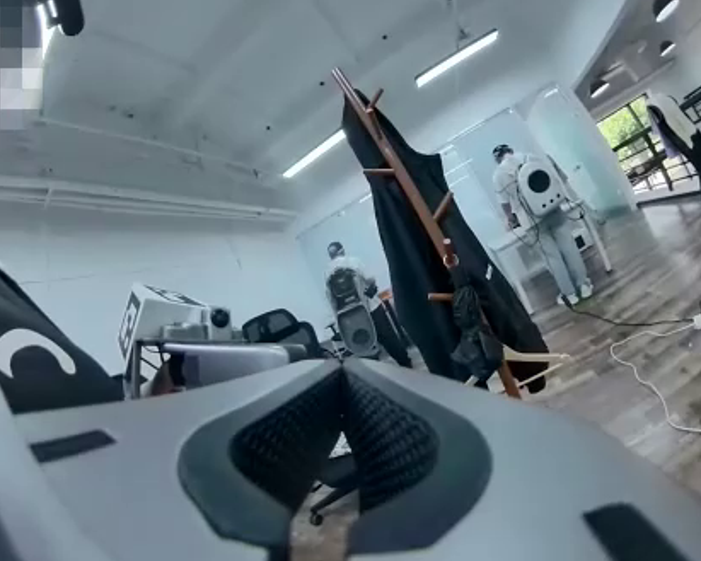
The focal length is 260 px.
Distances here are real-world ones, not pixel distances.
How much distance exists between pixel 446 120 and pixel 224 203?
380.5cm

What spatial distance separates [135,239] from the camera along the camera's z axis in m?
2.550

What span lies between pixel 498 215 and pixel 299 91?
3.536 meters

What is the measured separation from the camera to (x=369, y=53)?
2.727m

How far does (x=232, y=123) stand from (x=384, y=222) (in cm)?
354.0

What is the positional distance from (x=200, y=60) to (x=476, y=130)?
402.0 centimetres

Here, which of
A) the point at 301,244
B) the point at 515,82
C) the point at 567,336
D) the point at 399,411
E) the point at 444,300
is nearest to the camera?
the point at 399,411

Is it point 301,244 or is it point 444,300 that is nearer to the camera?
point 444,300

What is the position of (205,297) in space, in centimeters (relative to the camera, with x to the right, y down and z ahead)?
(-192.5, 27.0, 321.1)

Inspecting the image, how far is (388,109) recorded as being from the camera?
3816 millimetres

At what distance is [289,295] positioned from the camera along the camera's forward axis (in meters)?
4.511

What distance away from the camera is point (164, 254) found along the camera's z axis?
2845 mm

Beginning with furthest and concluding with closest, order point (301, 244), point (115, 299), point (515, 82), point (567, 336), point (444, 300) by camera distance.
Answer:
point (301, 244), point (515, 82), point (115, 299), point (567, 336), point (444, 300)

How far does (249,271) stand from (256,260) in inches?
11.22

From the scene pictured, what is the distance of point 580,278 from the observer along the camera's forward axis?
1907 mm

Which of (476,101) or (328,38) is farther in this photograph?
(476,101)

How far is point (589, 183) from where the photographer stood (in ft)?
9.711

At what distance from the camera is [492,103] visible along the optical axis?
3.247 meters

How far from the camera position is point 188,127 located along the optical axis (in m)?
2.744

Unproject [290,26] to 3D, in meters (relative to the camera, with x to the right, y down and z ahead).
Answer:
(-0.677, -2.748, 1.968)

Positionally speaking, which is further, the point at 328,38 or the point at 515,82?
the point at 515,82

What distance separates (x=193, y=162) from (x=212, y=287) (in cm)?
175.6

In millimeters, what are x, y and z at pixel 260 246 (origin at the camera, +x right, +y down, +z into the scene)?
(-1573, -568, 4312)
